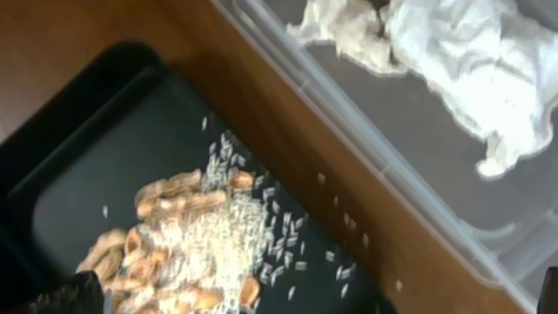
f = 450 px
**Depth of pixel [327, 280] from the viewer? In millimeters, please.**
approximately 321 mm

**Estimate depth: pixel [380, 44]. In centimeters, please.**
approximately 30.4 cm

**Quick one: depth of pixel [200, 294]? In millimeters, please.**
approximately 326 mm

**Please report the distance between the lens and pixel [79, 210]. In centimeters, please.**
approximately 34.5 cm

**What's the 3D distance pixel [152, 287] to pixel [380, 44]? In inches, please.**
approximately 9.2 in

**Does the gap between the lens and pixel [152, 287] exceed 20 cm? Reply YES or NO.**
YES

